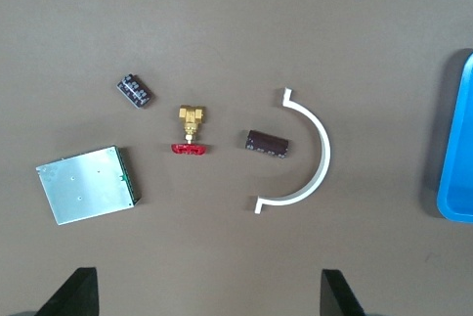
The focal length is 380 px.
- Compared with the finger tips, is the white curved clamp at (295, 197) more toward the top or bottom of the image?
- The white curved clamp at (295, 197) is closer to the top edge than the finger tips.
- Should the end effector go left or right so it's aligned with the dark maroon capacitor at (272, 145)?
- Hmm, right.
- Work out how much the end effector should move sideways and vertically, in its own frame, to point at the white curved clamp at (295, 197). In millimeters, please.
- It's 106mm to the right and 52mm down.
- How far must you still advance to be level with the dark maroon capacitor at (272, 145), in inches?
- Something like 16.2in.
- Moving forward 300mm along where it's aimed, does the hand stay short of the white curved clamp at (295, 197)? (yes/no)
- yes
